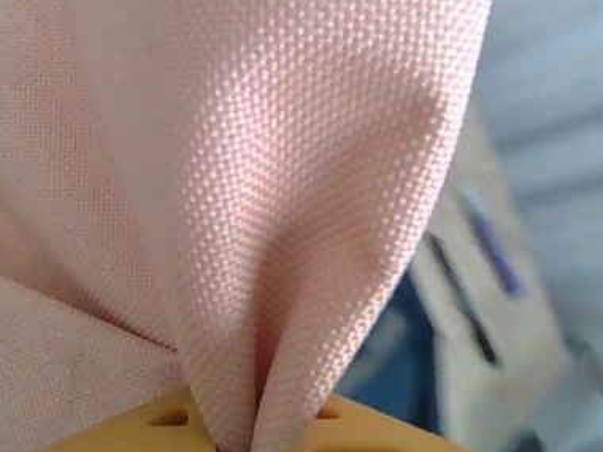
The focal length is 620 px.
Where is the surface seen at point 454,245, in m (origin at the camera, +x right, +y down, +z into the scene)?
(0.144, 0.017, 0.613)

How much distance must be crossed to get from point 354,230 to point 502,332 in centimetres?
61.1

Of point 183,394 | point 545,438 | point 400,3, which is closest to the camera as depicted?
point 400,3

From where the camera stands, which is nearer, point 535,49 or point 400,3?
point 400,3

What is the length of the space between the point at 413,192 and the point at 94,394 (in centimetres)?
6.3

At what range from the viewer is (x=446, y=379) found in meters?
0.548

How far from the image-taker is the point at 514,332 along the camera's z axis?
65.8cm

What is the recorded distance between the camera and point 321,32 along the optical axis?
0.199ft

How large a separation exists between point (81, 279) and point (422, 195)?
58mm

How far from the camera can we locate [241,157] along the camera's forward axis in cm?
6.5

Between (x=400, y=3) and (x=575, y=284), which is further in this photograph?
(x=575, y=284)

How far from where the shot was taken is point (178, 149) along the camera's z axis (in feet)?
0.215

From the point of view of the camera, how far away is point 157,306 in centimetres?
9.2

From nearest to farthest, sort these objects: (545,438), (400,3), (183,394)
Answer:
(400,3) → (183,394) → (545,438)

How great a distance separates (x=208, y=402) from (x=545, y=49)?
2.444 ft

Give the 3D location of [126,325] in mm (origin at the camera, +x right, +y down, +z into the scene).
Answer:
(-28, 16, 97)

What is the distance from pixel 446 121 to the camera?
63mm

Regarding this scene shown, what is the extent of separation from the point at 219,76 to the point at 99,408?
0.203ft

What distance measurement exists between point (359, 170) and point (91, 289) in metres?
0.052

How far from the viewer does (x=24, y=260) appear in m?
0.101

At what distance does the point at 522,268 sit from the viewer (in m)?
0.705

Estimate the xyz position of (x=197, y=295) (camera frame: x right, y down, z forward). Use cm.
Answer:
(-1.2, 0.8, 7.0)

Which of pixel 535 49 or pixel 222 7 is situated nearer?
pixel 222 7
